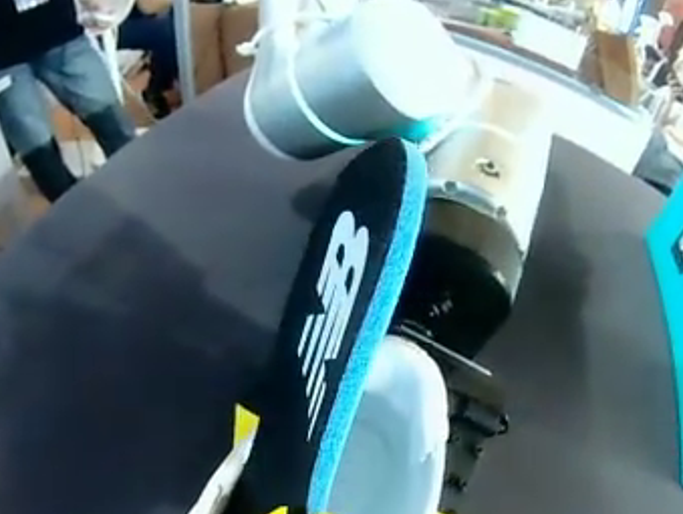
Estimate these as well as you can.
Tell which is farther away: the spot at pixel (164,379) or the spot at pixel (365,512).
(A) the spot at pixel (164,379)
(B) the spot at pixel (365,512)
(A) the spot at pixel (164,379)
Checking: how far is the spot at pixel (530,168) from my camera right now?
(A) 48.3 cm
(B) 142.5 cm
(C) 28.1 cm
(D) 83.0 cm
(C) 28.1 cm
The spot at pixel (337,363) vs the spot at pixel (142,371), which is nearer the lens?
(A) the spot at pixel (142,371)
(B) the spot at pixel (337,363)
(B) the spot at pixel (337,363)
